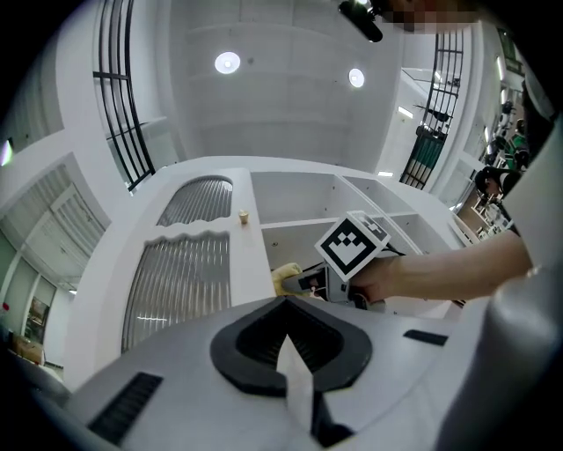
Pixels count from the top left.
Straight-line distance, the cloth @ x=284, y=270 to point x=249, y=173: 36.3 cm.
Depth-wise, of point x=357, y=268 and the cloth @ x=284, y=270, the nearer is point x=357, y=268.
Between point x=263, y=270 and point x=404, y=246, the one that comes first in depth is point x=263, y=270.
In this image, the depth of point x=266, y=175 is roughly 51.1 cm.
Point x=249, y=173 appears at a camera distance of 44.9 cm.
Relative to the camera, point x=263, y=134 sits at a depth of 287.3 cm.
